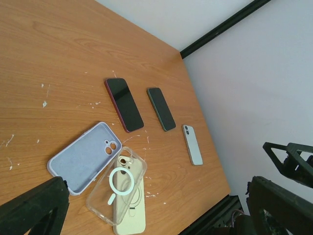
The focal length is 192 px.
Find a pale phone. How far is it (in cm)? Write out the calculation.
Position in the image: (192, 144)
Edge pixels: (186, 125), (198, 165)
Size in pixels = √((198 − 186)² + (165 − 125)²) = 42 px
Real size ≈ 14.6 cm
Distance from the camera = focal length × real size ÷ size in pixels = 192 × 14.6 ÷ 42 = 66.7 cm
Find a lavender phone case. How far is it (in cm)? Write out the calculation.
Position in the image: (86, 156)
Edge pixels: (72, 142), (100, 172)
Size in pixels = √((100 − 72)² + (172 − 142)²) = 41 px
Real size ≈ 7.7 cm
Distance from the camera = focal length × real size ÷ size in pixels = 192 × 7.7 ÷ 41 = 36.1 cm
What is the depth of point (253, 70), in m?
0.80
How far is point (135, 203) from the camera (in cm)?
39.5
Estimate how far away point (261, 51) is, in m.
0.78
